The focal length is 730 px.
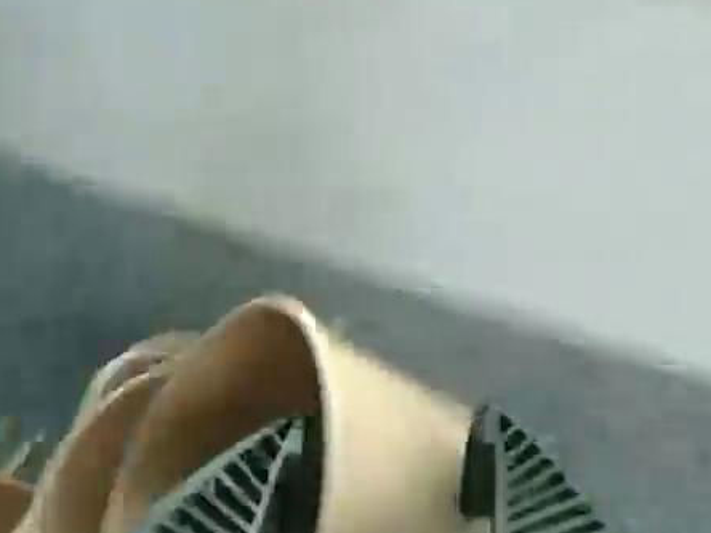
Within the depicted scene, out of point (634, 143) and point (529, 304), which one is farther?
point (529, 304)

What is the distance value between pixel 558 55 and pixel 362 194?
5.89 inches

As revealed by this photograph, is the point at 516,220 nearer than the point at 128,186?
Yes

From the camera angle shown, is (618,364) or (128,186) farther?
(128,186)

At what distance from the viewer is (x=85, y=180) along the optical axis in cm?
51.6

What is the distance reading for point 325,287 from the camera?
46.0cm

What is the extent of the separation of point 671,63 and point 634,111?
0.03 meters

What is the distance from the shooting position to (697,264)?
0.42m

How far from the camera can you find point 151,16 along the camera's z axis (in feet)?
1.44

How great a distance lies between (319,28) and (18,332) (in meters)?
0.25

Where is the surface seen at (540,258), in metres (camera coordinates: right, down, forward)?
(0.114, -0.005, 0.450)

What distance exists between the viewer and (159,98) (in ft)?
1.56

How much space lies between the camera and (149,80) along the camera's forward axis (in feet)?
1.54

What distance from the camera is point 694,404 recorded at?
0.41 metres

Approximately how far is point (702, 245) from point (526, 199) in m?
0.10

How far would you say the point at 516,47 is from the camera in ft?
1.21

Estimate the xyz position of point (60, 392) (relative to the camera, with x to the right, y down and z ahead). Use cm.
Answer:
(-16.3, 7.0, 40.0)

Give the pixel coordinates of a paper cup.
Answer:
(380, 527)
